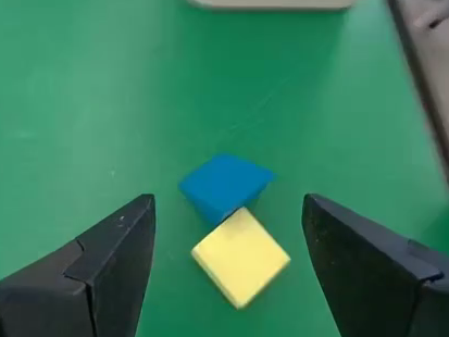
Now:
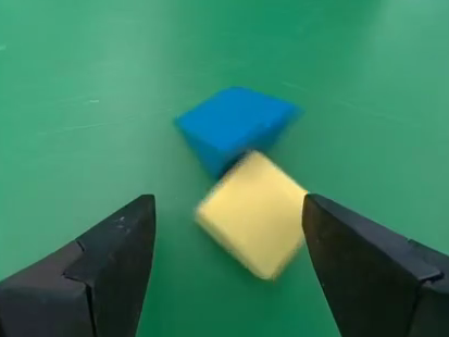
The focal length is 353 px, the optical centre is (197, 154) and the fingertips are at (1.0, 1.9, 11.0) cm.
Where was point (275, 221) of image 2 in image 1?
[252, 262]
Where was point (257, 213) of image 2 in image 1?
[239, 255]
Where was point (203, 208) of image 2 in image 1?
[199, 246]
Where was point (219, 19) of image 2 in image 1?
[202, 104]
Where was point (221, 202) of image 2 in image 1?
[214, 246]
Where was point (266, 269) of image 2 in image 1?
[241, 299]
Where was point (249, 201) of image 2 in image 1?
[234, 245]
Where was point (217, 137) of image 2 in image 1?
[213, 196]
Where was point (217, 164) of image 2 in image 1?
[213, 218]
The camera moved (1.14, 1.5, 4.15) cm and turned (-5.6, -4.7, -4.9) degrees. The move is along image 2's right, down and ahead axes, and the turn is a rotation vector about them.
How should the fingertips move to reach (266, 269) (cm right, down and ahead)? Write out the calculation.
In image 1: (241, 299)
Lens distortion: small
With the camera's turn undone = (241, 299) rotated by (5.6, 4.7, 4.9) degrees = (258, 266)
Parallax in x = 258 - 266 = -8 px, too small to triangulate
Depth ≈ 10.7 cm
Right of the camera = (x - centre x) × depth / focal length = (266 - 197) × 10.7 / 353 = 2.1 cm
Down from the camera = (y - centre y) × depth / focal length = (269 - 154) × 10.7 / 353 = 3.5 cm
From the fingertips = (right, down, depth) - fingertips = (2.1, 3.5, 10.7) - (1.0, 1.9, 11.0) = (1.1, 1.6, -0.3) cm
If I closed now, would that point be between the fingertips? maybe
